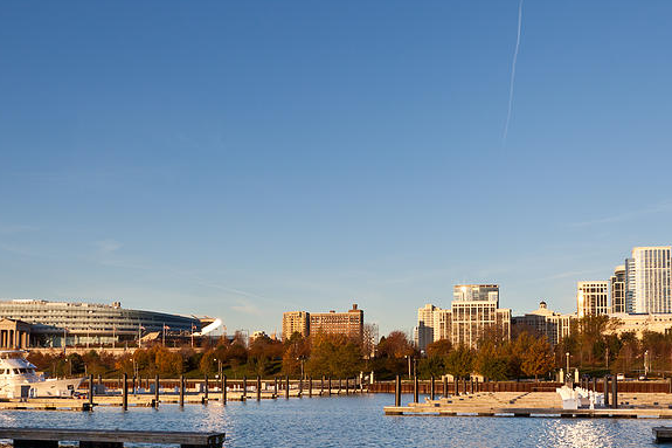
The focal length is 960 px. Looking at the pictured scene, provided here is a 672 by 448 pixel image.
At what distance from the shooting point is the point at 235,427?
74.4 meters

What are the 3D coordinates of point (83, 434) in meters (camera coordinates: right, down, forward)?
(-15.10, 12.59, 57.00)

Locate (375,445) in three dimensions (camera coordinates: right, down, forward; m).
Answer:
(2.47, 13.79, 59.87)

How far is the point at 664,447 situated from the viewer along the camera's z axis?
194 feet

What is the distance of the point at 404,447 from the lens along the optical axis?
5832 cm

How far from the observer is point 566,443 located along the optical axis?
6081 centimetres

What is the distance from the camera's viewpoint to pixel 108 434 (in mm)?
56382

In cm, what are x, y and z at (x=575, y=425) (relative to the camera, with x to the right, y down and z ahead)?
(1865, 1567, 7514)

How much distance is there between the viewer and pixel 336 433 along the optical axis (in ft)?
226

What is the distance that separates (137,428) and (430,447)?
26913 mm

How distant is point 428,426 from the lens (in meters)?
74.1

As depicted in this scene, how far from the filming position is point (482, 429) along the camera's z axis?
70.8 metres

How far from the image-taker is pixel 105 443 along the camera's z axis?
189ft

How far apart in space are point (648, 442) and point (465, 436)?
1167 cm
